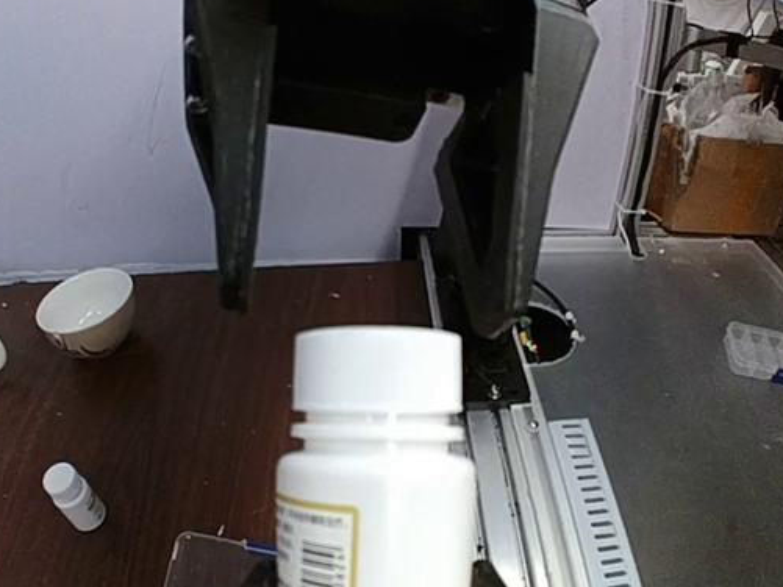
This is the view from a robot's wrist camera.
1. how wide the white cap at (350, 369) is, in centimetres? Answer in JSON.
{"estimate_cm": 1.3}
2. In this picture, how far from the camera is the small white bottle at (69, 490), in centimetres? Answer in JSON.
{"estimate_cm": 34.1}
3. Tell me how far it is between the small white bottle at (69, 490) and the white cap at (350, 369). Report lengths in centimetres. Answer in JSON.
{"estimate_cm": 36.8}
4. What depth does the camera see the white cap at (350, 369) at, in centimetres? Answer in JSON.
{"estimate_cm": 7.7}
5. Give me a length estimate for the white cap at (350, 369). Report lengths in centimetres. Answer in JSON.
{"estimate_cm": 2.6}
